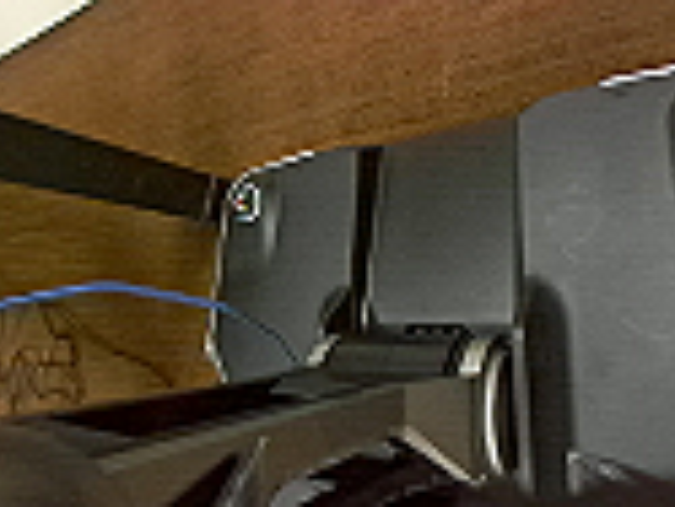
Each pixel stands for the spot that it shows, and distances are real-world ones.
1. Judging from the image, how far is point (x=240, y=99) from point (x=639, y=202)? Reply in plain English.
They're about 0.733 meters apart.
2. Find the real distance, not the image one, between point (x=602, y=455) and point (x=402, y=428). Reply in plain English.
Around 0.199 meters, point to point.
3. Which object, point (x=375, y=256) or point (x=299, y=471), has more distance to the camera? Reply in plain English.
My answer is point (x=375, y=256).
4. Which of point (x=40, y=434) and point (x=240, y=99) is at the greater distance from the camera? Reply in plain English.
Farther: point (x=240, y=99)
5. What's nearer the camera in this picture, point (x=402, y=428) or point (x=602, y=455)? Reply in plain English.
Point (x=402, y=428), I think.
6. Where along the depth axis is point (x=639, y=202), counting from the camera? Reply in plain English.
0.419 meters, roughly.
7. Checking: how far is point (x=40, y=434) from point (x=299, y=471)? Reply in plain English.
Estimated: 0.138 meters.
